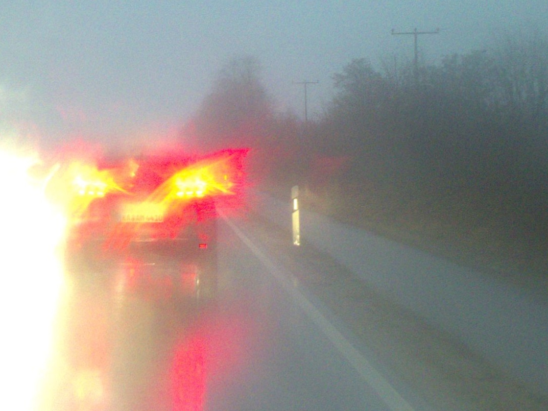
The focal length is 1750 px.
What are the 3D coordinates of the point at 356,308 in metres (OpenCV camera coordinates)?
(0.90, 1.11, 19.17)

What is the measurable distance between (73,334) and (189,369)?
4.27 ft

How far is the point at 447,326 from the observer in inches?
684

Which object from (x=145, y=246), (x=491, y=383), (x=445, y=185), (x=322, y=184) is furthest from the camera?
(x=445, y=185)

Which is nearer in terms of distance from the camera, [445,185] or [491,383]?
[491,383]

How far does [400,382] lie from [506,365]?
8.19 feet

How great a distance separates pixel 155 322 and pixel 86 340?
78 centimetres

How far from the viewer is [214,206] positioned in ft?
62.0

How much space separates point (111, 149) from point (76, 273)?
139cm

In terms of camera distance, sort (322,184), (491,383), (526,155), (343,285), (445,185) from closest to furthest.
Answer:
(491,383)
(343,285)
(322,184)
(526,155)
(445,185)

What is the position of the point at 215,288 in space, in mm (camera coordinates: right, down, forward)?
(-629, 885, 18829)

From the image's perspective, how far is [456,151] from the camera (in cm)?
4490

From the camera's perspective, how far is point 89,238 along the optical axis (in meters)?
18.8

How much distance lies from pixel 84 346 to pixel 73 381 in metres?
0.39

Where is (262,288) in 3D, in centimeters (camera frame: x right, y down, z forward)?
(-12, 89, 1877)

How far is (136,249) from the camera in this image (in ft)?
61.5

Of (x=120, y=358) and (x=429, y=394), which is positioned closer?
(x=429, y=394)

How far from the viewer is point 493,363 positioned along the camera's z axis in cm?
1431

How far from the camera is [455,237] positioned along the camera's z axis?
37639 millimetres

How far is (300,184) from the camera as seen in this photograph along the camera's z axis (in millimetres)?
31265

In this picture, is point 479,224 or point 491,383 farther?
point 479,224

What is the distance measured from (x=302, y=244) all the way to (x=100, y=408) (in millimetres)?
13061

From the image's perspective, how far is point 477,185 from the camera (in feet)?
118
